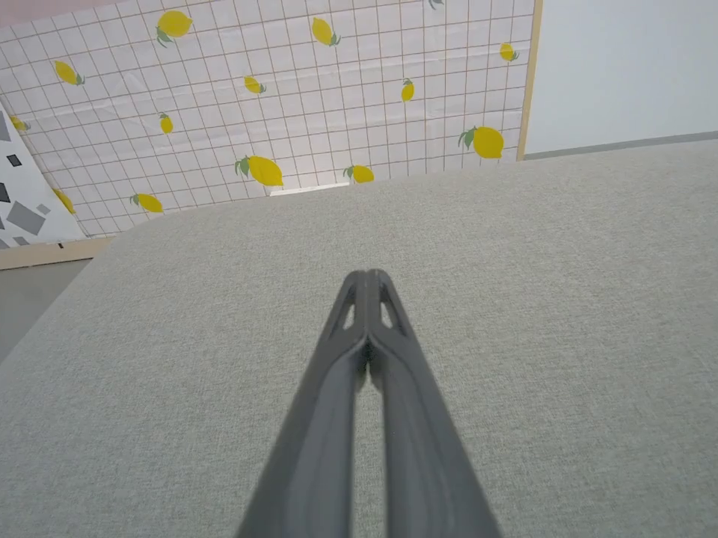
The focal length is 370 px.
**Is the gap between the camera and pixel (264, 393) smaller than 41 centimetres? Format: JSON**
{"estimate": true}

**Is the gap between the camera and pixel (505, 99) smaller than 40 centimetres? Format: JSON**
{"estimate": false}

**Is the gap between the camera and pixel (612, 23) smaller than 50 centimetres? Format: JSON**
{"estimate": false}

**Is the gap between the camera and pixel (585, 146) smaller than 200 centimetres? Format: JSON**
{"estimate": true}

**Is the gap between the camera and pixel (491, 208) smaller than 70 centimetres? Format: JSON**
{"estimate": true}

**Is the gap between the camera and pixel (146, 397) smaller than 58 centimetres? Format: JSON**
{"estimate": true}

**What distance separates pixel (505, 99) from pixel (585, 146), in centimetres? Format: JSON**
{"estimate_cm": 43.6}

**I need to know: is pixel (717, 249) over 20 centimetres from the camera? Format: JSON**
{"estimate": true}

